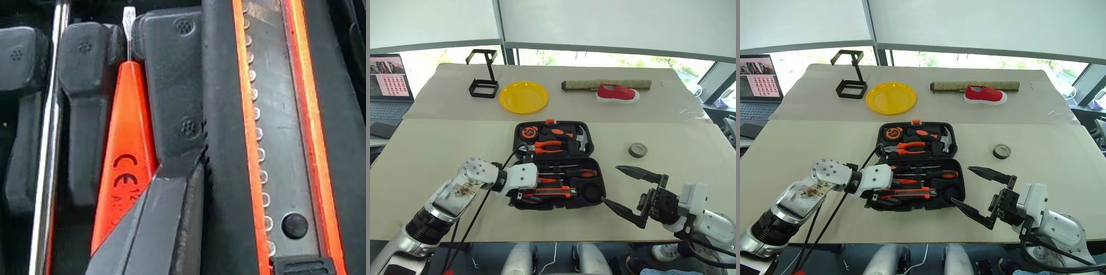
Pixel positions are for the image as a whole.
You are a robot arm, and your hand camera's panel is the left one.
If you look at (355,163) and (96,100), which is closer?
(355,163)

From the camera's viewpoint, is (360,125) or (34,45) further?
(34,45)

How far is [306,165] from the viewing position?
0.325 feet

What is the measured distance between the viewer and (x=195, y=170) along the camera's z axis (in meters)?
0.097

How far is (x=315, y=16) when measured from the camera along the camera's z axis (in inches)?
4.47

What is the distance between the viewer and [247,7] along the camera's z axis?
0.121 meters

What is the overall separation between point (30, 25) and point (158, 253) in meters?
0.101

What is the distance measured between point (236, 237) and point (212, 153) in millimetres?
21

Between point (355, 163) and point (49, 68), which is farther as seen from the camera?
point (49, 68)

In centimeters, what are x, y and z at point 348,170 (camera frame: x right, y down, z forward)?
(3.6, 0.7, 9.5)

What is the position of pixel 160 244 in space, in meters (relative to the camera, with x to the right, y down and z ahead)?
(-0.003, 0.016, 0.070)

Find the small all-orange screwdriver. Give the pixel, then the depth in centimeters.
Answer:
[121, 156], 10.7 centimeters

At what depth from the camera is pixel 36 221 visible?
4.34 inches

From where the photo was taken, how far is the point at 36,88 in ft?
0.400

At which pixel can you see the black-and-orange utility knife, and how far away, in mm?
(281,185), 98 mm

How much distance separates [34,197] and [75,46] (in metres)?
0.039

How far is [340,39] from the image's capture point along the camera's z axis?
11.1cm

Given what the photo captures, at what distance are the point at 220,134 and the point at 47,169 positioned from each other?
0.142 feet

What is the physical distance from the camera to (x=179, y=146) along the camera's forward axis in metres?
0.103
